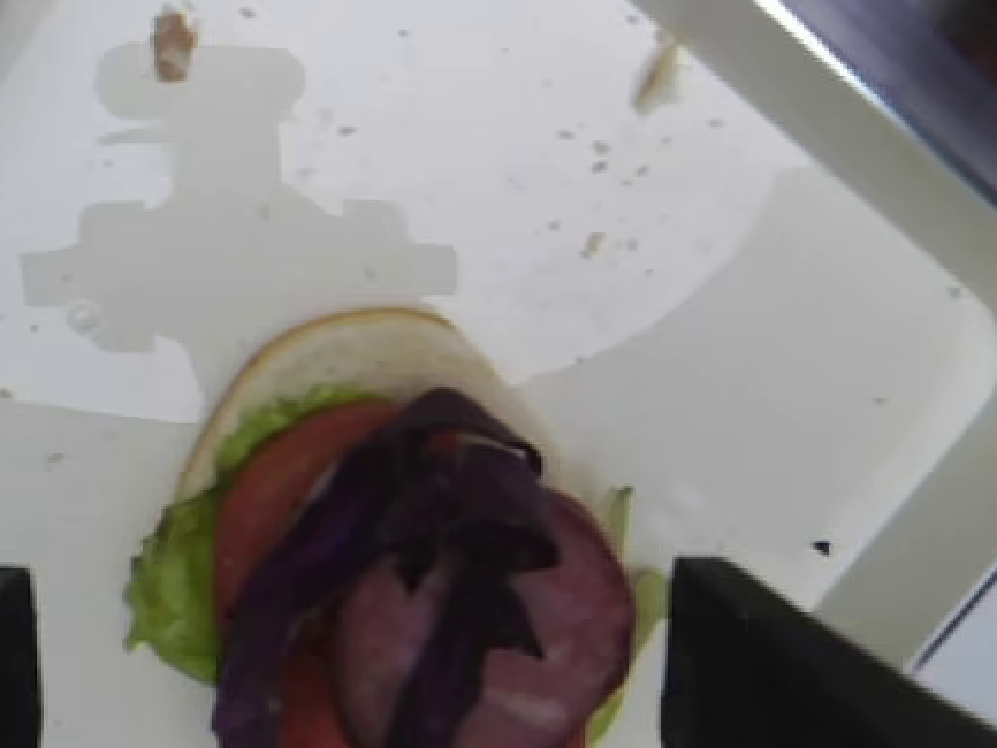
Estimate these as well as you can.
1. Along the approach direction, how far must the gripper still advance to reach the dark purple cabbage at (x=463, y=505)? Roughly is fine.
Roughly 65 millimetres
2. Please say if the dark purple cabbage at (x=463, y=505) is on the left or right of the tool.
Right
